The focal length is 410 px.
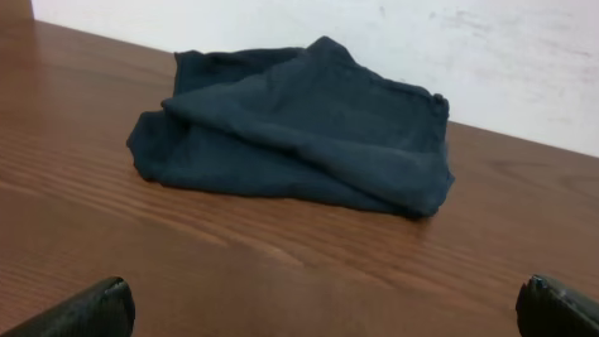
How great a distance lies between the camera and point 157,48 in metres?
0.63

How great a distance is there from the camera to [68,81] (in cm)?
51.6

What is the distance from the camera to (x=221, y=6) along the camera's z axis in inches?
22.71

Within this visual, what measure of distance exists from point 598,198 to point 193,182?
0.47m

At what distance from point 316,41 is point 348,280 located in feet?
1.20

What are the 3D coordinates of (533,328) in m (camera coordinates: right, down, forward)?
(0.051, 0.035, 0.087)

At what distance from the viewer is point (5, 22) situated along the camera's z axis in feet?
2.01

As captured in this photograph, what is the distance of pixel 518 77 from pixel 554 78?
0.151 feet

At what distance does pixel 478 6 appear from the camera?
1.651 feet

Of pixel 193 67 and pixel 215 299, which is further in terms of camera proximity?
pixel 193 67

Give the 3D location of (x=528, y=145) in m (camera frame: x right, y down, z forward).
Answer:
(0.331, -0.033, 0.569)

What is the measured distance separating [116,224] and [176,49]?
1.213ft

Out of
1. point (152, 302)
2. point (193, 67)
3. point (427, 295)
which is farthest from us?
point (193, 67)

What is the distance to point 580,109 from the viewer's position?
54.0 cm

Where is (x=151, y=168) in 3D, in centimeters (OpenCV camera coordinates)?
(-13.2, 0.0, 37.6)

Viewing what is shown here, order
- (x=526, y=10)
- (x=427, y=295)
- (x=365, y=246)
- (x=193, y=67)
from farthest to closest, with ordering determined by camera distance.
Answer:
(x=526, y=10)
(x=193, y=67)
(x=365, y=246)
(x=427, y=295)

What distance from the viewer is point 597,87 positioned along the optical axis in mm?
520

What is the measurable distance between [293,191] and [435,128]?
0.614 ft

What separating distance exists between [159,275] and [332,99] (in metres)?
0.28

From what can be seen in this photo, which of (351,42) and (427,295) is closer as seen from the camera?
(427,295)

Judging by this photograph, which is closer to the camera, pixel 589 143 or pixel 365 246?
pixel 365 246

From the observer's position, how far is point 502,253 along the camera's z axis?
372 mm

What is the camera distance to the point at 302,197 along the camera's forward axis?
390 mm
